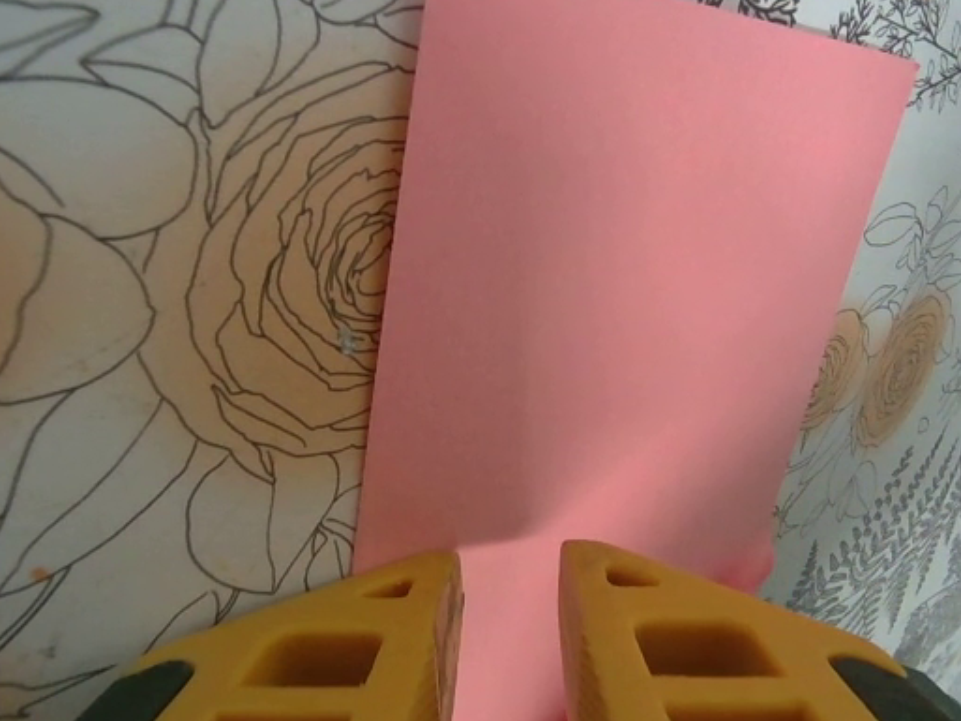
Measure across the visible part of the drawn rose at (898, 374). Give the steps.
Physical span ~ 3.9 cm
Edges: (860, 443), (942, 296)
Span in pixels = sqrt((942 - 860)**2 + (443 - 296)**2) = 168 px
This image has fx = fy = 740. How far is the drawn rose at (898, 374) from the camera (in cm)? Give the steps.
Distance from the camera = focal length * physical span / span in pixels = 740 * 3.9 / 168 = 17.2 cm
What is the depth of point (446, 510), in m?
0.087
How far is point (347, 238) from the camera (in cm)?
6.7
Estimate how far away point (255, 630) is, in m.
0.069
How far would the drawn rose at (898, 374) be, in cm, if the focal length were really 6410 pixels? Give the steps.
Distance from the camera = focal length * physical span / span in pixels = 6410 * 3.9 / 168 = 148.8 cm
